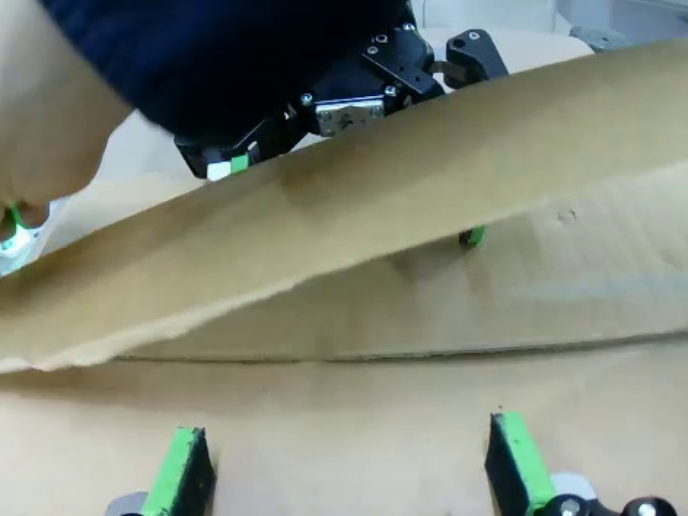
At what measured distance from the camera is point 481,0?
131.03 inches

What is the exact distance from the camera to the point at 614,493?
0.431 feet

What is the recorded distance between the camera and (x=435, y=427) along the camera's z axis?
6.95 inches

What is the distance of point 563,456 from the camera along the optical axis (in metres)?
0.133
